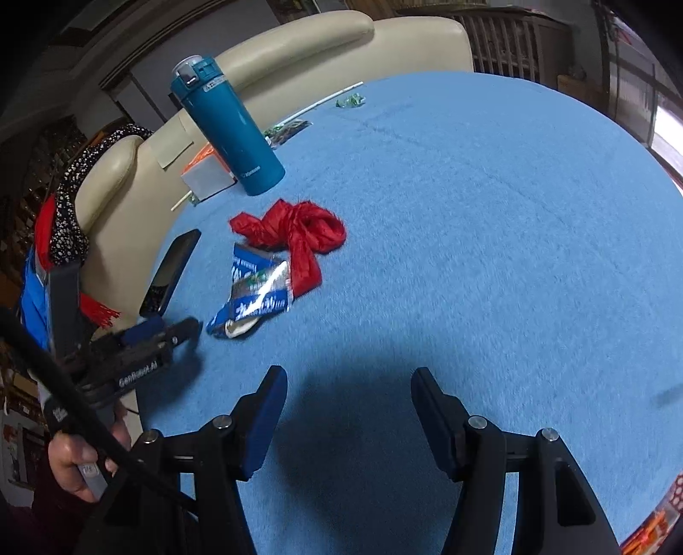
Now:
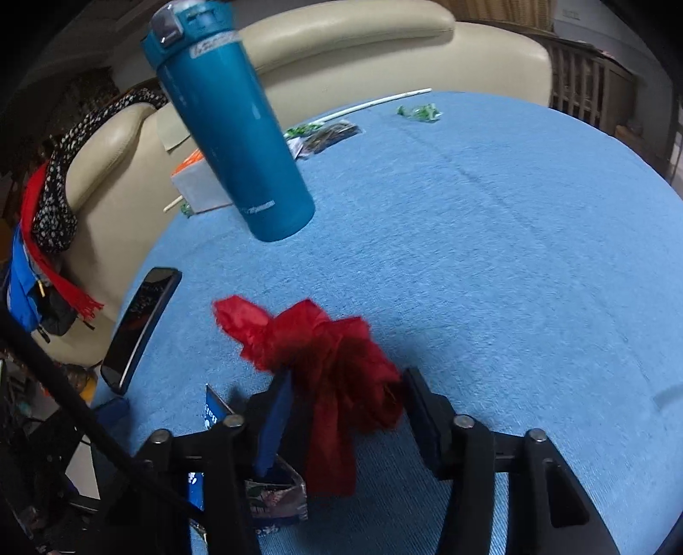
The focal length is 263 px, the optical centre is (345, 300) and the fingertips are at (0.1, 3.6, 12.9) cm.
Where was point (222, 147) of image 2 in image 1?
[227, 143]
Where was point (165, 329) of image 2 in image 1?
[195, 260]
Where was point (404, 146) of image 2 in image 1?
[339, 124]
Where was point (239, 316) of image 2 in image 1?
[245, 222]
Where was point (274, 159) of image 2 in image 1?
[257, 145]
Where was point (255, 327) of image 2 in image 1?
[255, 223]
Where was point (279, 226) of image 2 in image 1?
[264, 182]
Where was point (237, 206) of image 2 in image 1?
[236, 177]
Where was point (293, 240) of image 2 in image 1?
[274, 189]
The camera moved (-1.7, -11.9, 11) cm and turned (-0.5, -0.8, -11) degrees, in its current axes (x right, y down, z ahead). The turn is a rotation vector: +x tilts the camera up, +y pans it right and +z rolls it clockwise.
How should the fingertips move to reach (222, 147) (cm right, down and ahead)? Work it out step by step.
Match in image 1: (227, 143)
Lens distortion: too large to triangulate
Estimated depth: about 14.6 cm
Right of the camera: about -8.6 cm
Down from the camera: about -10.7 cm
From the fingertips = (right, down, depth) - fingertips = (-8.6, -10.7, 14.6) - (0.1, 3.6, 12.9) = (-8.7, -14.3, 1.7) cm
Between the fingers? no
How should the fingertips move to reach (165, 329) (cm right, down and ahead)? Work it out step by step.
Match in image 1: (195, 260)
Lens distortion: too large to triangulate
Estimated depth: about 19.8 cm
Right of the camera: about -16.4 cm
Down from the camera: about 2.6 cm
From the fingertips = (right, down, depth) - fingertips = (-16.4, 2.6, 19.8) - (0.1, 3.6, 12.9) = (-16.5, -1.0, 6.9) cm
Between the fingers? no
